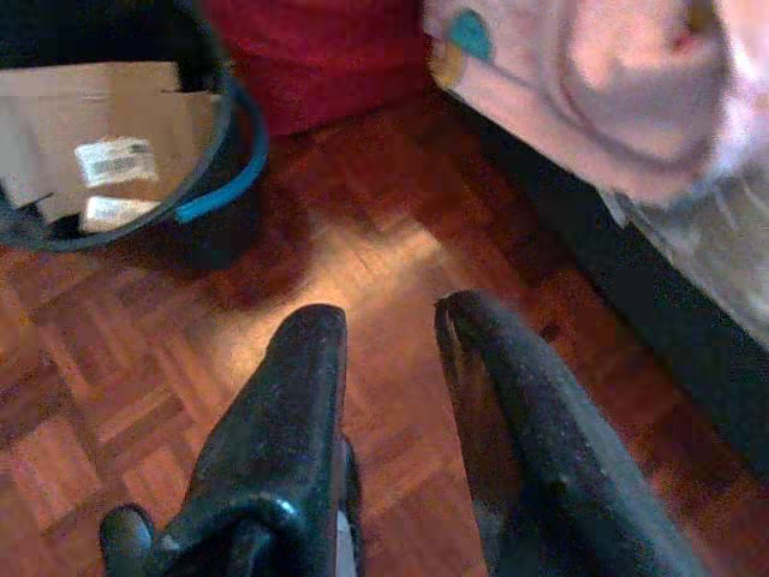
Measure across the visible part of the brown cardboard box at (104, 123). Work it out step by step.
True span ≈ 16.3 cm
Endpoints: (100, 64), (109, 195)
Span in the image = sqrt((109 - 100)^2 + (195 - 64)^2) = 131 px
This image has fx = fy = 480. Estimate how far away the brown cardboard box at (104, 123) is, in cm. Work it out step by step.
Distance from the camera = focal length * true span / span in the image = 480 * 16.3 / 131 = 59.7 cm
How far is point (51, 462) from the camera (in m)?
0.723
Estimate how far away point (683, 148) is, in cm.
37.4
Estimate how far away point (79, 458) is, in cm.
72.3
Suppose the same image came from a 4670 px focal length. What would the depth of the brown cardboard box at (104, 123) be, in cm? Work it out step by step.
Distance from the camera = focal length * true span / span in the image = 4670 * 16.3 / 131 = 581.1 cm
